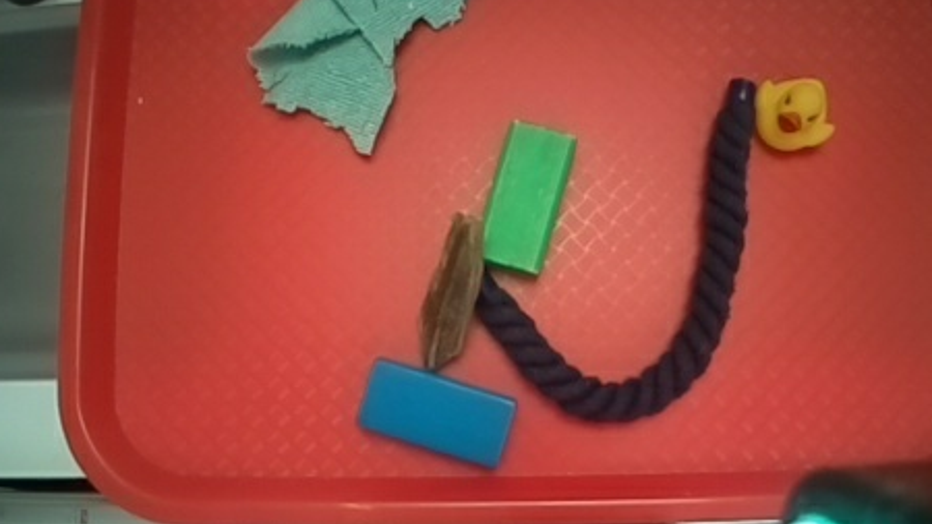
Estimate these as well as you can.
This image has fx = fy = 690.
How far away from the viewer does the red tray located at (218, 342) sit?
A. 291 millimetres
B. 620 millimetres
A
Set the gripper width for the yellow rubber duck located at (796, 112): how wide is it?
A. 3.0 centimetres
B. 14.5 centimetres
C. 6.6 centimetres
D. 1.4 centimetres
A
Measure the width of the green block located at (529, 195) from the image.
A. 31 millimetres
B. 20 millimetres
A
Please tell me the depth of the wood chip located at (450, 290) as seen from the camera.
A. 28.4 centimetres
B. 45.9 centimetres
A
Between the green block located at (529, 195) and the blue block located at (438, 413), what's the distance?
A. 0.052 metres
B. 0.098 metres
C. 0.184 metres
B
